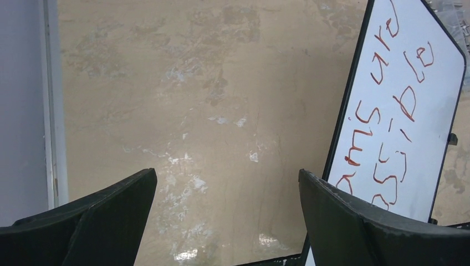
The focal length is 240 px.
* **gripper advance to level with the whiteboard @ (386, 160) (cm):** 10.1
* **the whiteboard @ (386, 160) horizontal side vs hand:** right
